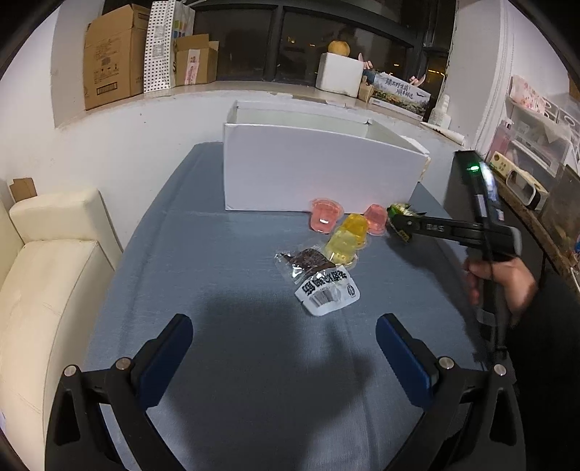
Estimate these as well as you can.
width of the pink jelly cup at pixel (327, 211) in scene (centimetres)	3.7
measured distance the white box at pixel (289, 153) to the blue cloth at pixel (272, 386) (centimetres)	23.8
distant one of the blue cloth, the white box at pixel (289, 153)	white box
